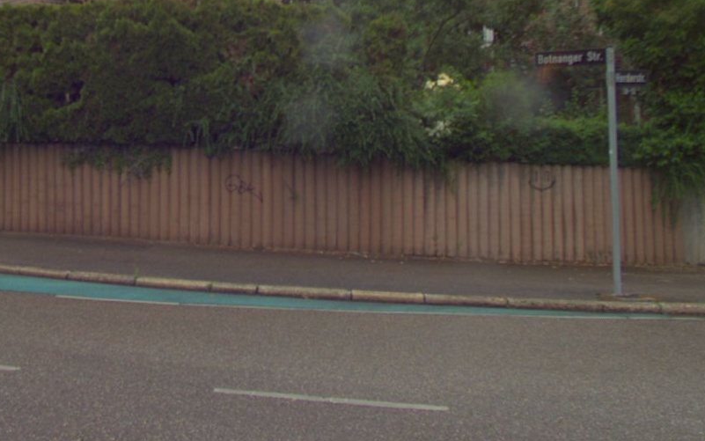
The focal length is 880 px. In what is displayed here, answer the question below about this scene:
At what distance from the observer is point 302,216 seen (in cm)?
1466

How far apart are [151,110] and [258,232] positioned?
2.63m

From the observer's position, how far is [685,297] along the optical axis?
38.4 ft

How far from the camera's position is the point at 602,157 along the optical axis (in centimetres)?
1547

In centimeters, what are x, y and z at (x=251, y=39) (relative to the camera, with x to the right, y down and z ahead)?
(-159, -281, 1394)

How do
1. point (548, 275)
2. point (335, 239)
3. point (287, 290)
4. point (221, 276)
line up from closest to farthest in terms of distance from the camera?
point (287, 290) → point (221, 276) → point (548, 275) → point (335, 239)

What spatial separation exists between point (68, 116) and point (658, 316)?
9.12 metres

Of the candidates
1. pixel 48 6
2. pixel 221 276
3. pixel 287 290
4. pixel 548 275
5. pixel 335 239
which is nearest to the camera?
pixel 287 290

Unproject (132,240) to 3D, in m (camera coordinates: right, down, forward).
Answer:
(-3.69, 0.37, 14.63)

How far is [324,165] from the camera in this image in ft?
47.6

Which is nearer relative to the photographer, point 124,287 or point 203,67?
point 124,287

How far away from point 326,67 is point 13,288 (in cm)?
613

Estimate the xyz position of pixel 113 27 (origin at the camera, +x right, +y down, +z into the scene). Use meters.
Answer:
(-3.87, -3.07, 13.87)

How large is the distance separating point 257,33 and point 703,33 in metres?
6.99

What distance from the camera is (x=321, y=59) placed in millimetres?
14062

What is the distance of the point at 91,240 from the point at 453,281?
6.14 meters

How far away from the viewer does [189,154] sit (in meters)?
14.6

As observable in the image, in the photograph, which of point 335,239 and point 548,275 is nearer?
point 548,275

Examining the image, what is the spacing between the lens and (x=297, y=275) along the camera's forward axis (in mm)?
12013

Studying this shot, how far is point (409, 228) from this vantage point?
14.9 meters

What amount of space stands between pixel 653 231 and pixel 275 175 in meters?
6.23

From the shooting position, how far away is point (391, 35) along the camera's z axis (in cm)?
1441

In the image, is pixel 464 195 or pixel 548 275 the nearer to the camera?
pixel 548 275
